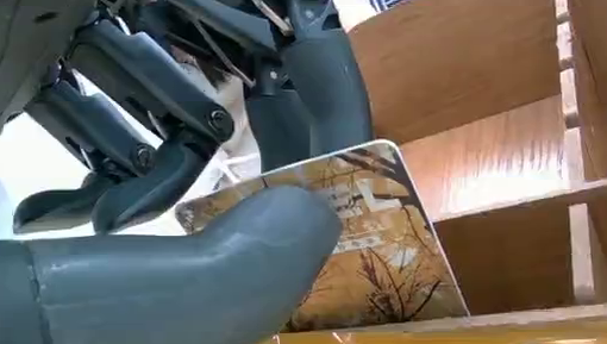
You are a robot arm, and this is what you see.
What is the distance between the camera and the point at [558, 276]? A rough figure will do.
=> Roughly 0.10 m from the viewpoint.
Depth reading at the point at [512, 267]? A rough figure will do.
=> I'd say 0.11 m.
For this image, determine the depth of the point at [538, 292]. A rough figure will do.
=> Close to 0.11 m.
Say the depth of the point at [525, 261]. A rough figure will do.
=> 0.11 m, roughly.
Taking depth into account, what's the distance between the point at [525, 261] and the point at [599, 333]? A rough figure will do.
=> Close to 0.03 m.
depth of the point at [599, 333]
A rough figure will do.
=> Roughly 0.07 m from the viewpoint.
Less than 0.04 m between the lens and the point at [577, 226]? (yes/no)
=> No.
